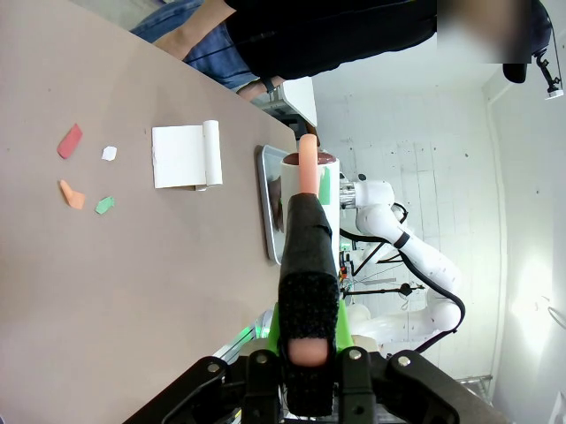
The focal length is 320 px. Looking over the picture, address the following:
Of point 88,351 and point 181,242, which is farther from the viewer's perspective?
point 181,242

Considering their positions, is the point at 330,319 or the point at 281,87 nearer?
the point at 330,319

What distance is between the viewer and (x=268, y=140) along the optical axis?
39.36 inches

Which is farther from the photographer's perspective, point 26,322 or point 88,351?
point 88,351

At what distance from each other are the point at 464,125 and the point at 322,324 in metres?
3.979

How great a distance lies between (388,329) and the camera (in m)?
1.019

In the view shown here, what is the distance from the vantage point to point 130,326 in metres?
0.410

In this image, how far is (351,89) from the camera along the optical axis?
3568 millimetres

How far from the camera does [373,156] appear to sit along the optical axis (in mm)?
3736

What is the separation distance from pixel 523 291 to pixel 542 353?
2.440ft

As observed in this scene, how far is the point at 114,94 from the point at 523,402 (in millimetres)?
4047

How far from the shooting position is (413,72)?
3038mm

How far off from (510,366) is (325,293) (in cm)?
412.0

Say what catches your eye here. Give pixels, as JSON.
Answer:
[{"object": "dark rough stick", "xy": [305, 256]}]

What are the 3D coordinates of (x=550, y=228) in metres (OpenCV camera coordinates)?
(2.331, -0.010, 2.189)

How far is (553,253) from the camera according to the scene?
85.02 inches

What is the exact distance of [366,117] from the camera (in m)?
3.717

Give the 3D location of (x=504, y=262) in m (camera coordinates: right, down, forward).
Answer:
(2.539, 0.394, 3.182)
